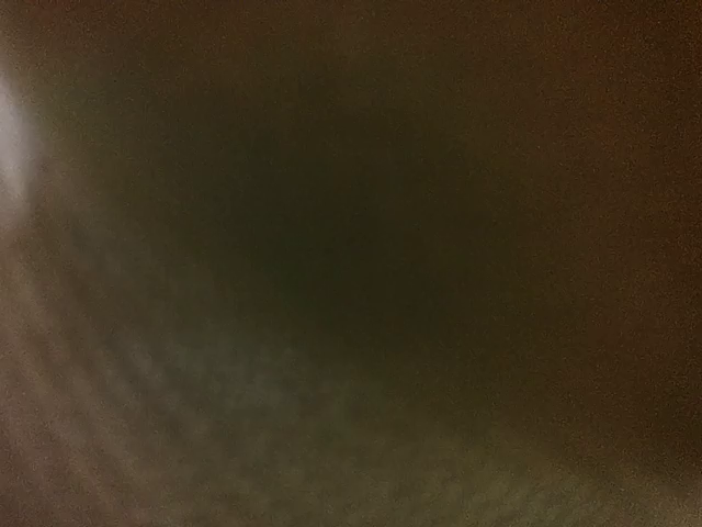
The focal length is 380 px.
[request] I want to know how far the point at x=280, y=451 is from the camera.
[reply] 2.0 cm
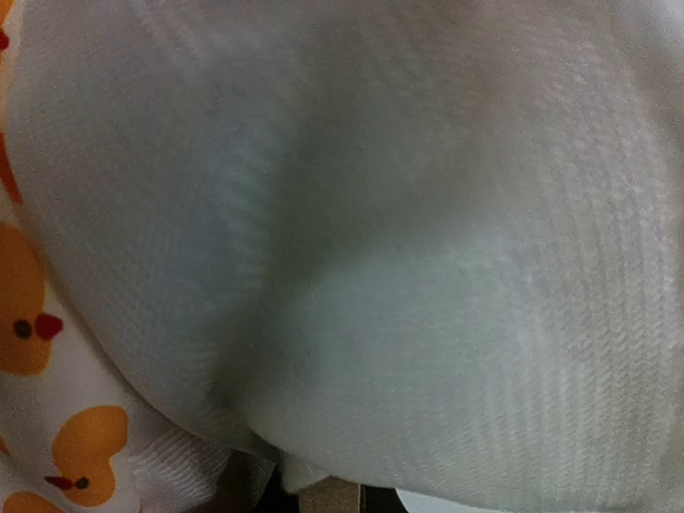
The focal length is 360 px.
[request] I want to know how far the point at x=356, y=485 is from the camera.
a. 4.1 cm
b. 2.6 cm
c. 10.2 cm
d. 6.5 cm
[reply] d
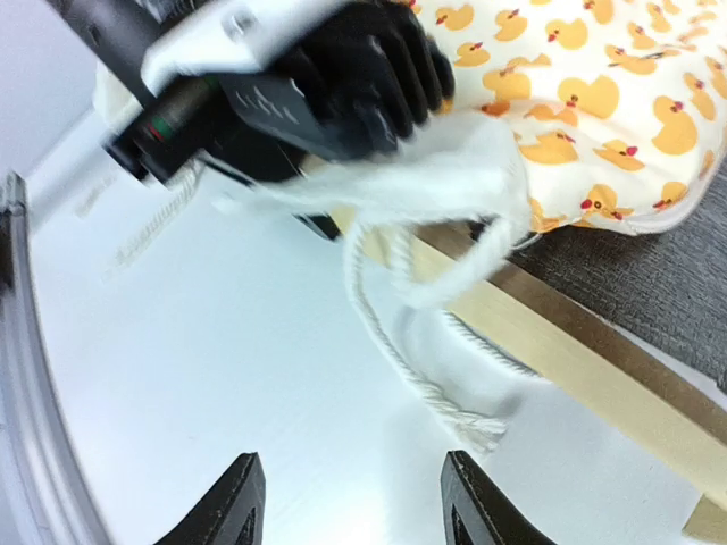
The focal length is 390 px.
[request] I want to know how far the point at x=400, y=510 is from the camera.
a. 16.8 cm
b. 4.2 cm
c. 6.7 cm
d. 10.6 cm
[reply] a
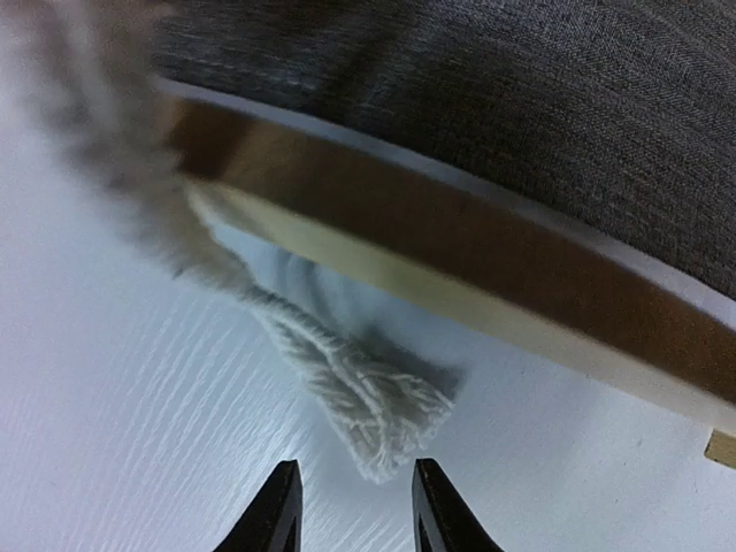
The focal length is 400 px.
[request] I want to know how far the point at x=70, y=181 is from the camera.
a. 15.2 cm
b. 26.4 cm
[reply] a
